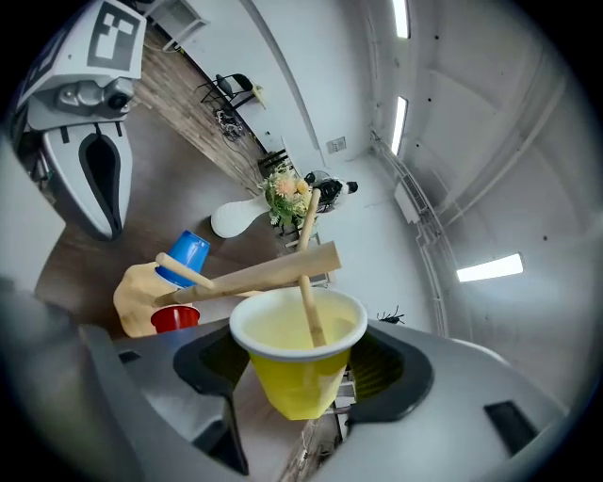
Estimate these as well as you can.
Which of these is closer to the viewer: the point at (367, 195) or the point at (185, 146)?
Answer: point at (185, 146)
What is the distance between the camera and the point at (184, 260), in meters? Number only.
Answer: 0.16
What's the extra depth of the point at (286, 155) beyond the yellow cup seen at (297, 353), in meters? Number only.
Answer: 2.89
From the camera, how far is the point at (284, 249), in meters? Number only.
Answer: 2.79
